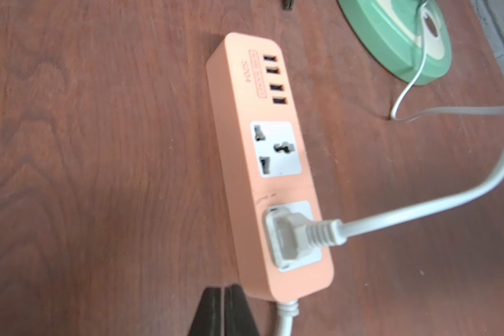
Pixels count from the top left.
Is the power strip at x=268, y=178 inside 5.5 cm of the manipulator's finger tips? Yes or no?
Answer: No.
